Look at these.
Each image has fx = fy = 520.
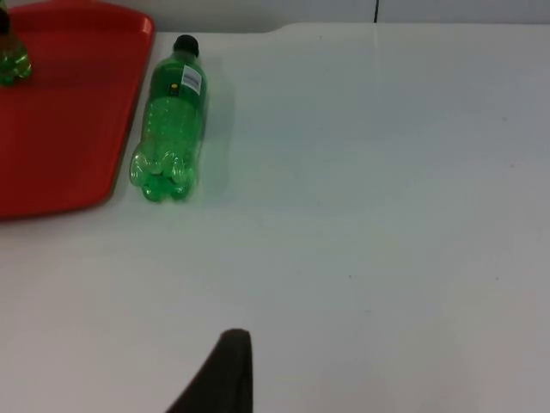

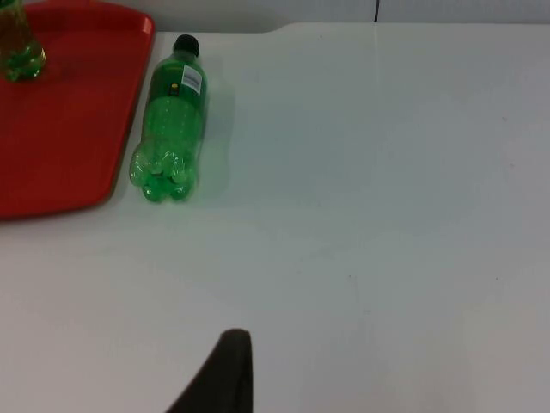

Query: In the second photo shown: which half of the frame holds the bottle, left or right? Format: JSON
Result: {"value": "left"}
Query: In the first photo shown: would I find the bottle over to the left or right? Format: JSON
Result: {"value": "left"}
